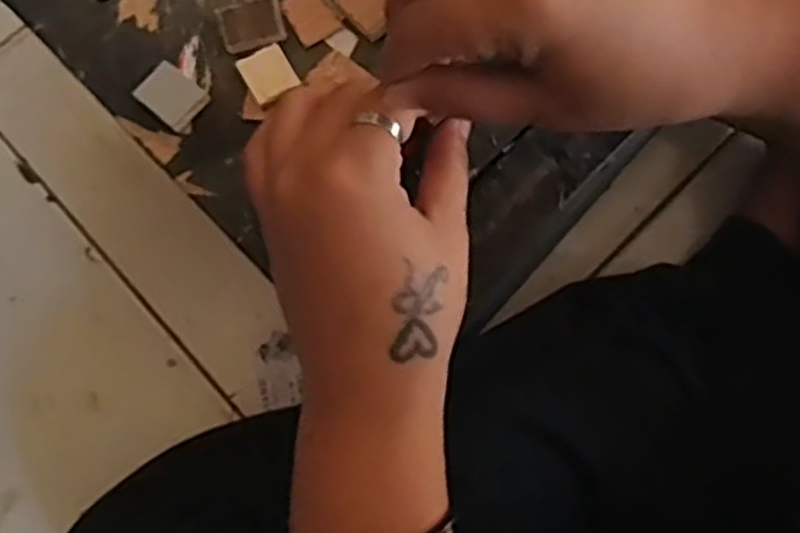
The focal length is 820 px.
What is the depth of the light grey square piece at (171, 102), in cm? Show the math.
Edges: (147, 76), (197, 116)
Actual size ≈ 2.7 cm
Size in pixels = √((197 - 147)² + (116 - 76)²) = 64 px
Depth = focal length × actual size / size in pixels = 820 × 2.7 / 64 = 34.6 cm
